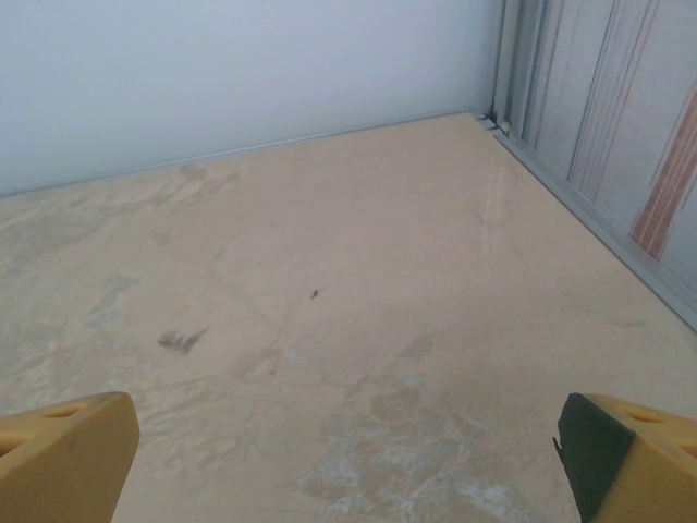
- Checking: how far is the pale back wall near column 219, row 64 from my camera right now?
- 0.522 m
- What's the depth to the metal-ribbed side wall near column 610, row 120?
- 0.386 m
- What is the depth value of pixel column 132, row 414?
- 0.094 m
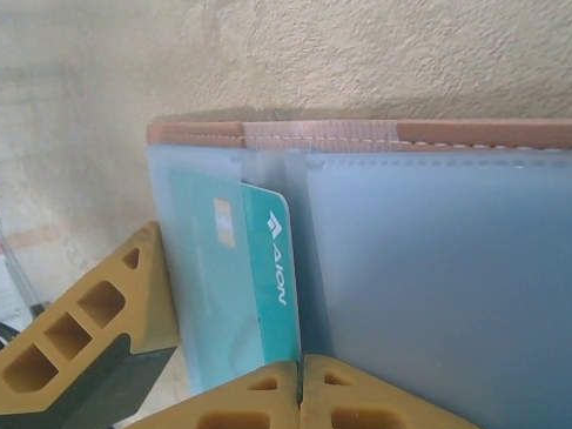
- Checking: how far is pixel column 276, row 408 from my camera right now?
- 0.071 m
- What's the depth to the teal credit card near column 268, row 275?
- 0.099 m
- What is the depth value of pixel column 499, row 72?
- 0.060 m
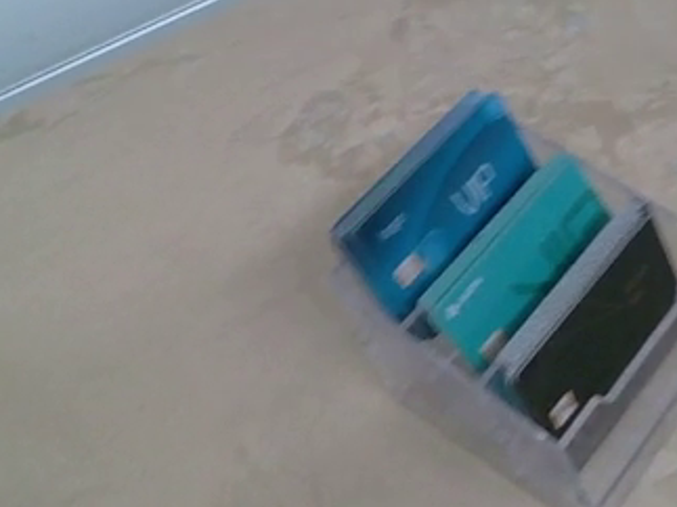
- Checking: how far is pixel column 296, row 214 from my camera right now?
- 0.406 m
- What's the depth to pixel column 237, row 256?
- 0.397 m
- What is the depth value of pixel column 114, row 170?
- 0.455 m
